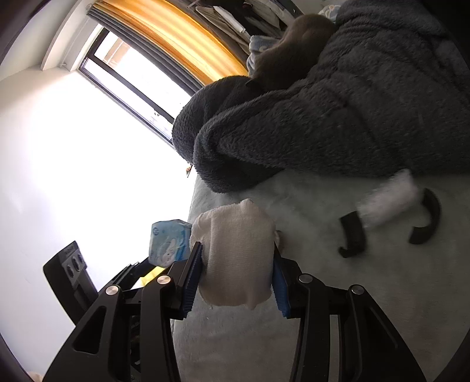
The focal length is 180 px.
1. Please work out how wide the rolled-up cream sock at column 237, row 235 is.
4.1 cm
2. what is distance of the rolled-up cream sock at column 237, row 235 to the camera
10.1 cm
